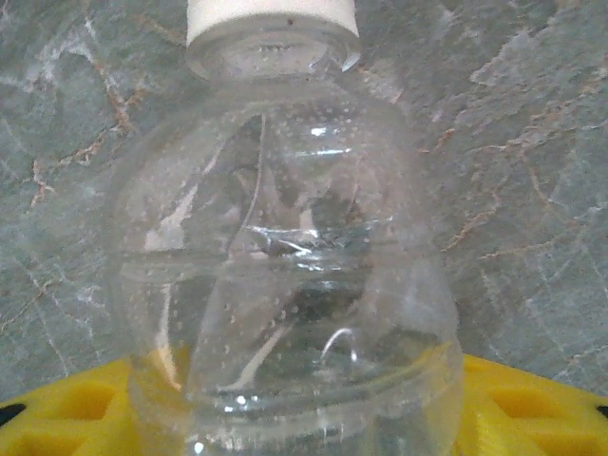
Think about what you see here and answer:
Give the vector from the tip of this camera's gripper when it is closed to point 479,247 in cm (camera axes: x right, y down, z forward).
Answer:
(5.0, -2.9, 1.5)

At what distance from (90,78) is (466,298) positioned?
4.98 inches

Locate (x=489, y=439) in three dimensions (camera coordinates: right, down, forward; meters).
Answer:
(0.030, 0.036, 0.061)

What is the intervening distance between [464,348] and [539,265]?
0.033m

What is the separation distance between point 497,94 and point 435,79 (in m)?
0.018

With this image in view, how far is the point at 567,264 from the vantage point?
108 millimetres

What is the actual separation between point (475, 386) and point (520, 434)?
0.015m

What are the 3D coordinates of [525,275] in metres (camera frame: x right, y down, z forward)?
(0.064, 0.015, 0.109)

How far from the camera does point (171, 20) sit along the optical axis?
104 mm

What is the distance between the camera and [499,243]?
0.108 metres

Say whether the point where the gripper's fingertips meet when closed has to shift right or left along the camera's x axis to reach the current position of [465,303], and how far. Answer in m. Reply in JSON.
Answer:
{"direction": "right", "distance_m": 0.047}

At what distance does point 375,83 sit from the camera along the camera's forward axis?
0.343ft

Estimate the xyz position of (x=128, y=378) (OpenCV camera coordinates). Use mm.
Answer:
(-35, 30, 73)

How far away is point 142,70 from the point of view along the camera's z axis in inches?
4.13

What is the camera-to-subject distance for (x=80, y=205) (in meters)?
0.108

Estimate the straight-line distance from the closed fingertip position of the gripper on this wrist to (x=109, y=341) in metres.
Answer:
0.063

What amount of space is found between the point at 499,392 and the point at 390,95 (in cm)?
7.8

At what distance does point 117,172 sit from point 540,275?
127 mm

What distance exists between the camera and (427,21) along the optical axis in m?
0.103

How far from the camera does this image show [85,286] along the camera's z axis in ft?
0.362

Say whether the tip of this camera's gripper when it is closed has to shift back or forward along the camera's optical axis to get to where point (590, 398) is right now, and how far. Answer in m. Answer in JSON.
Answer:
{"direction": "back", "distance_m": 0.027}

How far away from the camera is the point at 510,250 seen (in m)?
0.108
